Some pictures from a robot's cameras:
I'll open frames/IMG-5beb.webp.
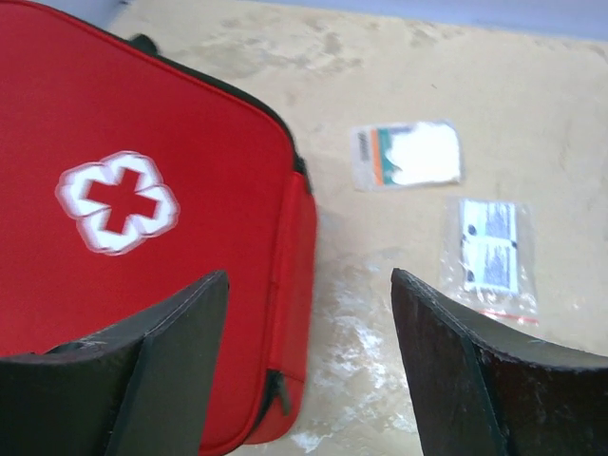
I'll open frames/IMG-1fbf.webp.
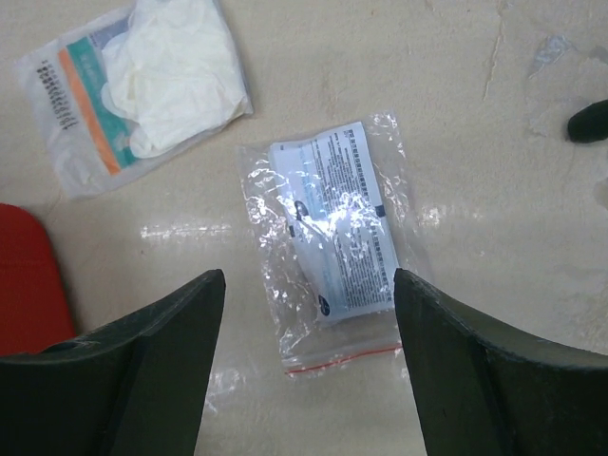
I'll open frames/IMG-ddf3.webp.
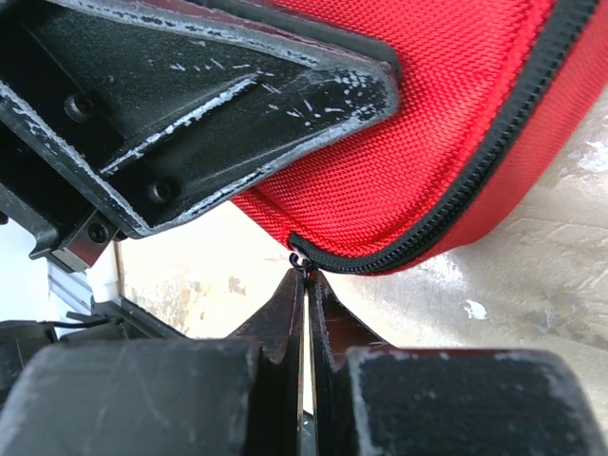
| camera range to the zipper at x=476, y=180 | 9 cm |
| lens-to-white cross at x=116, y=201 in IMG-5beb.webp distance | 22 cm |
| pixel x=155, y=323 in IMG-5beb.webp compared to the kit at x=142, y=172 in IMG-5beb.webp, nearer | pixel x=155, y=323 in IMG-5beb.webp |
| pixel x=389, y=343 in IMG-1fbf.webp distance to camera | 20 cm |
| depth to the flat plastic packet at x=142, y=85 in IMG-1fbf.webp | 21 cm |
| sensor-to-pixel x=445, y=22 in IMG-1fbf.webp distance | 20 cm |
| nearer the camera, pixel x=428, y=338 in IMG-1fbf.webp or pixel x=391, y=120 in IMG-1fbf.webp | pixel x=428, y=338 in IMG-1fbf.webp |
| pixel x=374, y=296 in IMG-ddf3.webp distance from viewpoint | 21 cm |
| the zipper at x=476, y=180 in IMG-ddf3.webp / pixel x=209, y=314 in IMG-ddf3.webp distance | 28 cm |
